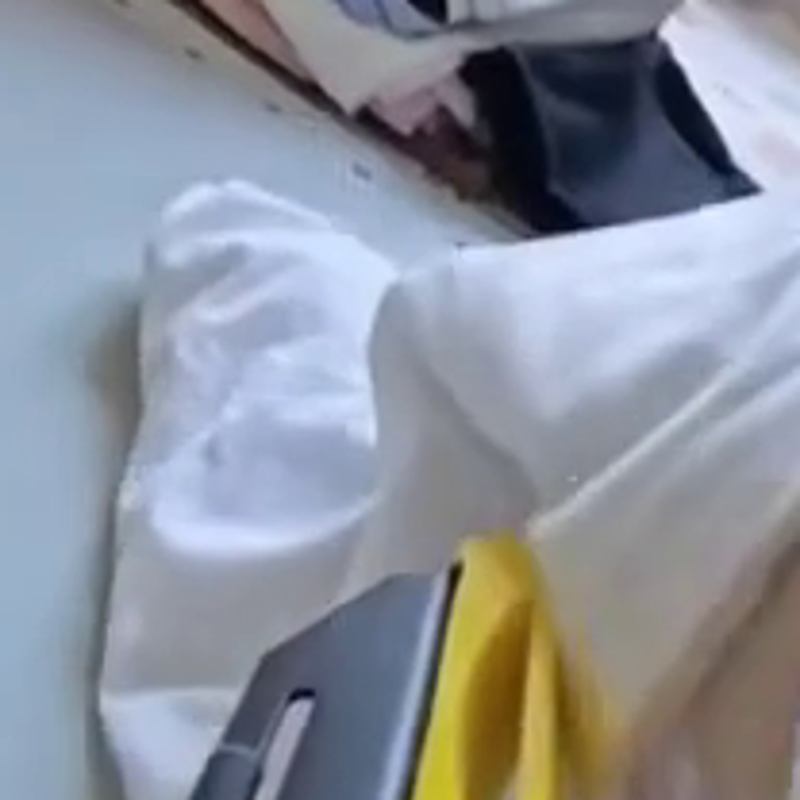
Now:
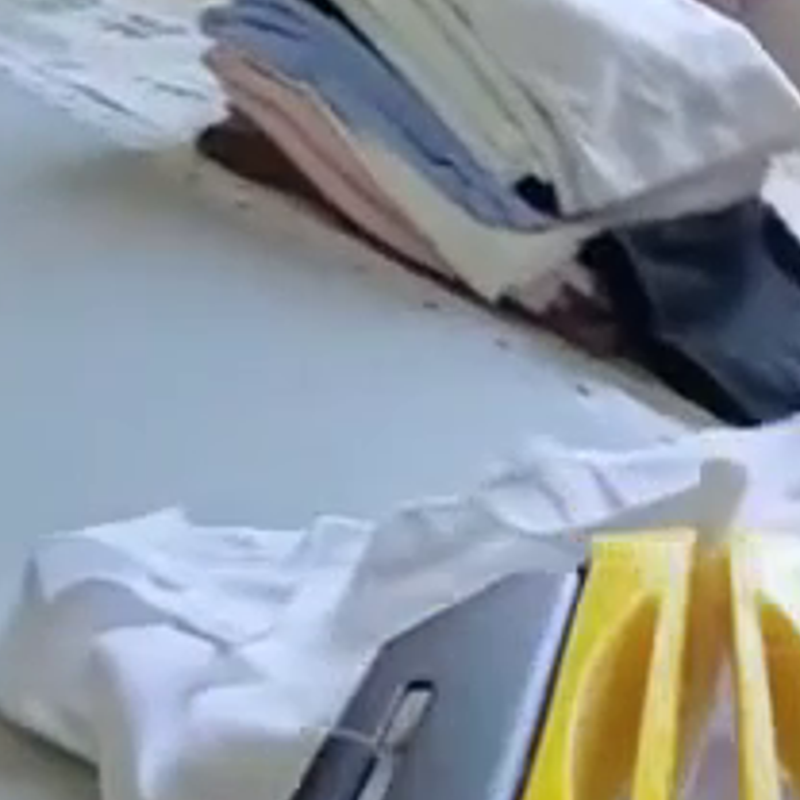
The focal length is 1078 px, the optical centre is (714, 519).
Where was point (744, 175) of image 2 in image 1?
[651, 6]
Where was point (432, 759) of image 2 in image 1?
moved
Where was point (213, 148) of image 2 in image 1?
out of view
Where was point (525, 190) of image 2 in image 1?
out of view
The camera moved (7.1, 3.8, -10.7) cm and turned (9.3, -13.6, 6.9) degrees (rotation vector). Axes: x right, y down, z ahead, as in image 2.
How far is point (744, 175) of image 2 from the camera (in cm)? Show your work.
Same point in image 1: (651, 6)
Lens distortion: too large to triangulate
Estimated depth ≈ 89.2 cm
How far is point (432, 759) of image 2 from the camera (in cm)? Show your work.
Same point in image 1: it moved, so can't triangulate
Estimated depth ≈ 9.0 cm
